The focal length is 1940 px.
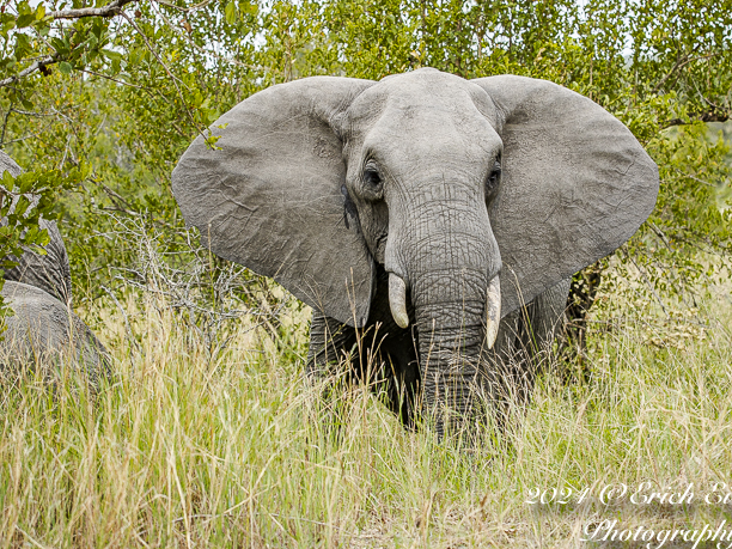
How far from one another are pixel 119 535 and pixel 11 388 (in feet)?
6.76

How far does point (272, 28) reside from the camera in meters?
14.4

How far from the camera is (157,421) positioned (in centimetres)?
707

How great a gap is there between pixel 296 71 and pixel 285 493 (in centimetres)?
892

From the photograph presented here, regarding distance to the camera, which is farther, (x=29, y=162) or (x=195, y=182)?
(x=29, y=162)

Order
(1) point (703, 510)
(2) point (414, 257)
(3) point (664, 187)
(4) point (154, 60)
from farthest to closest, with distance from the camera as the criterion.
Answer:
(3) point (664, 187) > (4) point (154, 60) > (2) point (414, 257) > (1) point (703, 510)

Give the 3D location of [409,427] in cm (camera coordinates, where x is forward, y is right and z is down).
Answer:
(1044, 24, 82)

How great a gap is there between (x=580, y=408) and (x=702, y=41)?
7.84 meters

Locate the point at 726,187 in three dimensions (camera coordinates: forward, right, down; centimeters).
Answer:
(1815, 339, -82)

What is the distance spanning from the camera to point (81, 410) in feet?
26.0

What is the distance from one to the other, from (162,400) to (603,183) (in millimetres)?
3708

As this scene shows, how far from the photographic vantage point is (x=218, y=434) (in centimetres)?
778

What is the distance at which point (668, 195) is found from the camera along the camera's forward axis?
615 inches

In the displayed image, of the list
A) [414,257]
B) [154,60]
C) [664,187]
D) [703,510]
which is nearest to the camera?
[703,510]

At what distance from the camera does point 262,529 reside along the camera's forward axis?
6.86 meters

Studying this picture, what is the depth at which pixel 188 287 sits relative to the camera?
11.5 meters

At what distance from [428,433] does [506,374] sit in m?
1.41

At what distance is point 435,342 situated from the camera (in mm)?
9247

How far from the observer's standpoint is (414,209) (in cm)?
908

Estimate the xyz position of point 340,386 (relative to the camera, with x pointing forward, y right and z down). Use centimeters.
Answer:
(1047, -14, 61)

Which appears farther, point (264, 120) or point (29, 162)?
point (29, 162)

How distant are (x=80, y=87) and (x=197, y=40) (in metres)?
2.21
